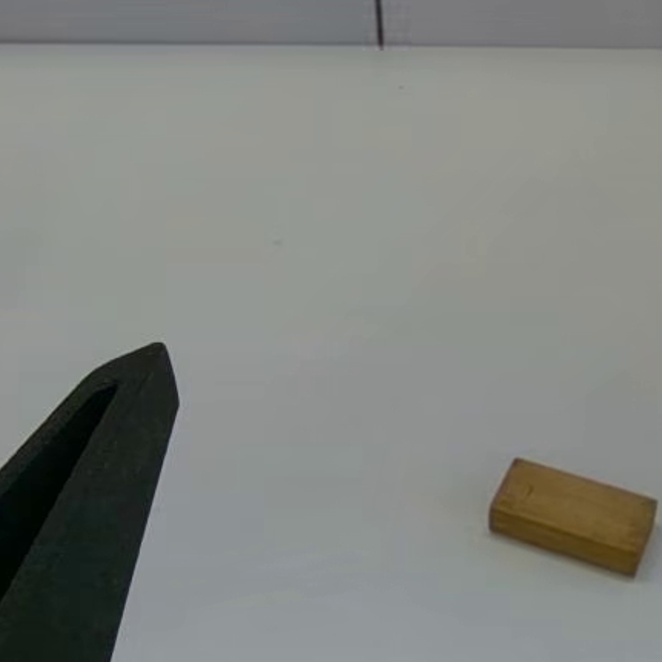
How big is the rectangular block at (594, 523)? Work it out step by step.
Real size ≈ 5.7 cm
Endpoints: (496, 491), (649, 541)
Size in pixels = √((649 − 496)² + (541 − 491)²) = 161 px
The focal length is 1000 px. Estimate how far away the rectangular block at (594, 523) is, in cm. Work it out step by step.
Distance from the camera = focal length × real size / size in pixels = 1000 × 5.7 / 161 = 35.4 cm
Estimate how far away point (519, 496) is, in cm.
36.1
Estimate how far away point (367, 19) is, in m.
0.652
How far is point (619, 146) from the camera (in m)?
0.582
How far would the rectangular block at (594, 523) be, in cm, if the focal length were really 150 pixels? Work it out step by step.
Distance from the camera = focal length × real size / size in pixels = 150 × 5.7 / 161 = 5.3 cm
